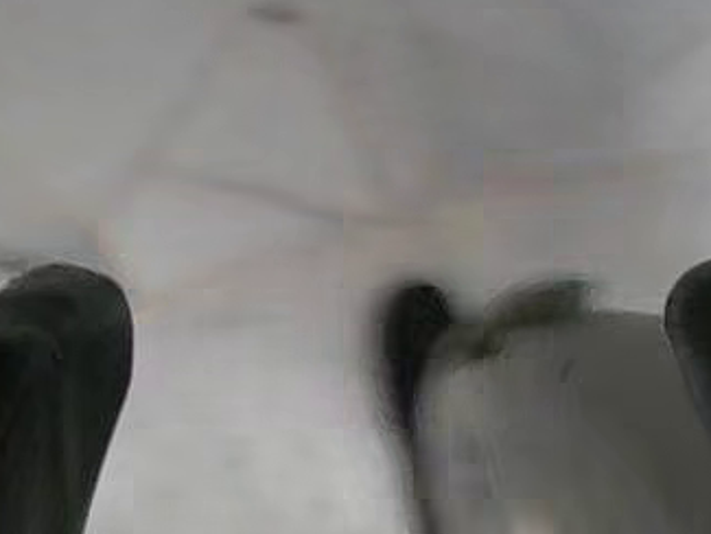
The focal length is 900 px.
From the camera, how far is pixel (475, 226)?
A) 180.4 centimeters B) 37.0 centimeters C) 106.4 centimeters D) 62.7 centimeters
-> D)
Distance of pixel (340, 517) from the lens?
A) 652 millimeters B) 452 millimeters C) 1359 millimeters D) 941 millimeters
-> A)
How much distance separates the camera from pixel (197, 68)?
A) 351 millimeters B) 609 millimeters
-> B)
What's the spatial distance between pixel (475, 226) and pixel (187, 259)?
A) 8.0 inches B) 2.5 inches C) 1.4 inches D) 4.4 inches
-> A)
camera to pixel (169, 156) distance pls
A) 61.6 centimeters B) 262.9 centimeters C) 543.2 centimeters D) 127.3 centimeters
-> A)
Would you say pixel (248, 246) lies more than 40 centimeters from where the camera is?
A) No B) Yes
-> B)
